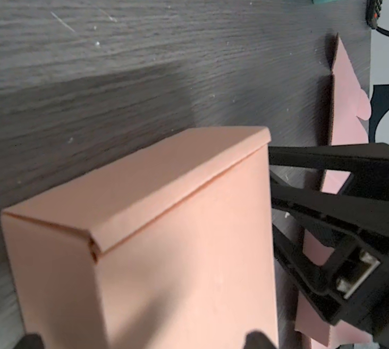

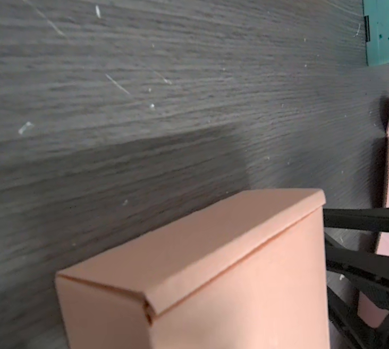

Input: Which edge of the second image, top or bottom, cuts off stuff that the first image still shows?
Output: Bottom.
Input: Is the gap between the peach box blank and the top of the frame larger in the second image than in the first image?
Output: Yes.
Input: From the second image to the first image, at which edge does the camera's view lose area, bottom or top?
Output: Top.
